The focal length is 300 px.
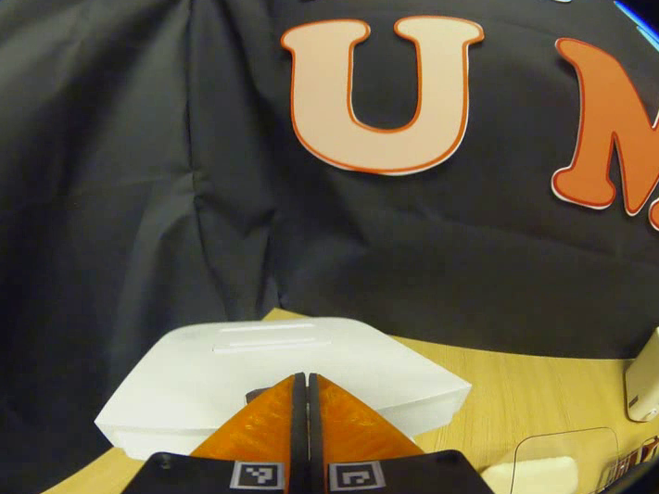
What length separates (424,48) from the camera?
0.321 meters

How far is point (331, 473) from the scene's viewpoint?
2.39 inches

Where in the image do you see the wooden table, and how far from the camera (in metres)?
(526, 395), 0.399 metres

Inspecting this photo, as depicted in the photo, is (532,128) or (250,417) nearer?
(250,417)

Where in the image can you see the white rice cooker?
(283, 368)

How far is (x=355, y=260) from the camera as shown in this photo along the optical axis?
0.519 metres

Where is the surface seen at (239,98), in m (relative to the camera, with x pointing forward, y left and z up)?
(0.546, 0.186, 0.366)

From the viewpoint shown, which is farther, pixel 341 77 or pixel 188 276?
pixel 188 276

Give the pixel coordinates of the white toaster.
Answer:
(655, 373)

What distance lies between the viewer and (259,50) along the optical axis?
479 mm

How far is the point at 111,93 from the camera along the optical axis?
1.291 feet

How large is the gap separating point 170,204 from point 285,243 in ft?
0.868

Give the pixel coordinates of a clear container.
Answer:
(559, 470)

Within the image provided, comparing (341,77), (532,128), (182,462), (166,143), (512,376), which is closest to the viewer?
(182,462)

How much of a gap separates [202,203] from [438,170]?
1.571 ft

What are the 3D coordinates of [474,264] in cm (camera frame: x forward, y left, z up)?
(42.6, -22.7, -3.0)

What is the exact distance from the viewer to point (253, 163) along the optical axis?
579mm

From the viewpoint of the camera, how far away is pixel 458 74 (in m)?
0.318

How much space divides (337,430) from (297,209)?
1.625ft

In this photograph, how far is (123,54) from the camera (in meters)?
0.380

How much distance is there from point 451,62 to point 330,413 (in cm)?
45.9
